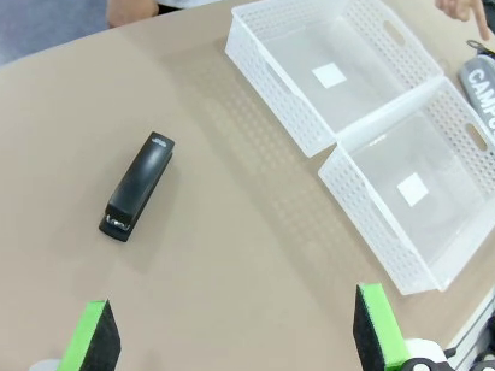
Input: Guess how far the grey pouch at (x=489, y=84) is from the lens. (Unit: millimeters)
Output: The grey pouch at (x=489, y=84) sits about 671 millimeters away.
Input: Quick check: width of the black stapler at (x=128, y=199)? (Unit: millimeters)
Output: Close to 32 millimeters.
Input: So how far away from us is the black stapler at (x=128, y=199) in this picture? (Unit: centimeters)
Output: Its depth is about 40.9 centimeters.
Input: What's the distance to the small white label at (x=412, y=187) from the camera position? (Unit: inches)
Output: About 22.5 inches.
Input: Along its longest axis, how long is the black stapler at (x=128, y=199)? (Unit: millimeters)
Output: About 116 millimeters.
